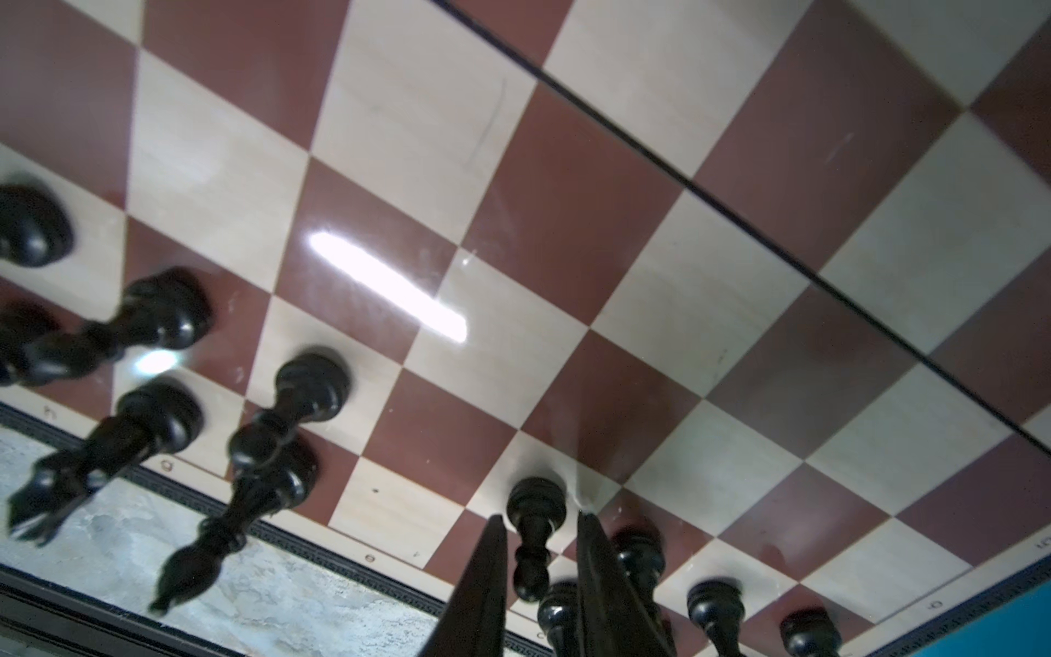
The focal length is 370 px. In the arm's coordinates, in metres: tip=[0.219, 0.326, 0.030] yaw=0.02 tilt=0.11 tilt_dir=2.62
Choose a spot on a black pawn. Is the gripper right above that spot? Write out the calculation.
Black pawn: pixel (538, 498)
Going straight down, the gripper lands at: (535, 534)
Offset right in the image ≈ 0.001 m
Offset up in the image ≈ 0.008 m
Image right, in the arm's axes = (cos(yaw), sin(yaw)) = (cos(0.02), sin(0.02)) = (1.000, 0.020)
Image up, in the arm's axes = (-sin(yaw), cos(yaw)) = (-0.020, 1.000)
Move = offset right · image right + offset up · image up = 0.001 · (1.000, 0.020) + 0.008 · (-0.020, 1.000) = (0.001, 0.008) m
Target = tip + move = (0.219, 0.326) + (0.001, 0.008) = (0.220, 0.334) m
Distance to move = √(0.001² + 0.008²) = 0.008 m
Lined up (within 0.02 m)? 0.008 < 0.02, so yes
